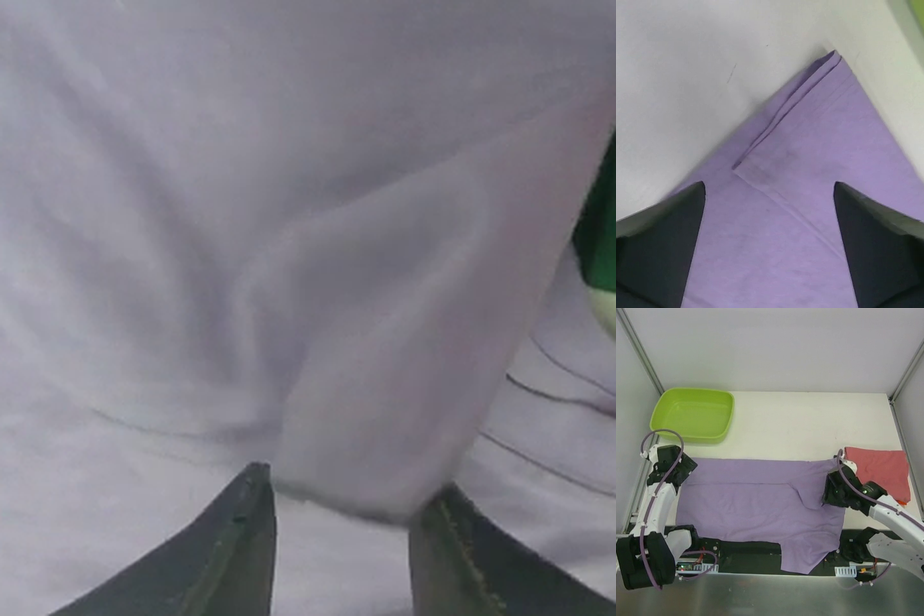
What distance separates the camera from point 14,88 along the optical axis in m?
0.202

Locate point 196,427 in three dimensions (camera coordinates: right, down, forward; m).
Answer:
(-0.030, 0.032, 0.213)

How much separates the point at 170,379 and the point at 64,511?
6.6cm

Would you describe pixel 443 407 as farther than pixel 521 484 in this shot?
No

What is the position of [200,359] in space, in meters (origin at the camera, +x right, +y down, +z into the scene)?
(-0.028, 0.013, 0.205)

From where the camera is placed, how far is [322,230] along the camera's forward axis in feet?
0.600

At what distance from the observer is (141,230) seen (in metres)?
0.202

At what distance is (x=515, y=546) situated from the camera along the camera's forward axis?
0.316 ft

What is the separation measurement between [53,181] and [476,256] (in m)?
0.112

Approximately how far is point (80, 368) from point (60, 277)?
1.01 inches

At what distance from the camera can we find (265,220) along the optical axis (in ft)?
0.629

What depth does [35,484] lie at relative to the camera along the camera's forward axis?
24.1 cm

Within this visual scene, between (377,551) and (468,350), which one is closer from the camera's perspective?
(468,350)

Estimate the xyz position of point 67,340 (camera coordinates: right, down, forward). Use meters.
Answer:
(-0.064, 0.009, 0.216)

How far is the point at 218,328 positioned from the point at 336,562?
76 mm

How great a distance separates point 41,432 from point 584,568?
158 millimetres

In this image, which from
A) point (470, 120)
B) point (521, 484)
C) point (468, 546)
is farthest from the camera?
point (521, 484)

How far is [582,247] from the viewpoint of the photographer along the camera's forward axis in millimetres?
176

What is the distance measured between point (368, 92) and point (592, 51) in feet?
0.155

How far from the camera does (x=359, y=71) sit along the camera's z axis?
0.582 feet

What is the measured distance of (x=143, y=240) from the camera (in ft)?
0.665

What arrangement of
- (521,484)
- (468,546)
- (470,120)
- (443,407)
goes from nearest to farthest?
(468,546), (443,407), (470,120), (521,484)

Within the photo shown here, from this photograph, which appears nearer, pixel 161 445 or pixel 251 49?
pixel 251 49
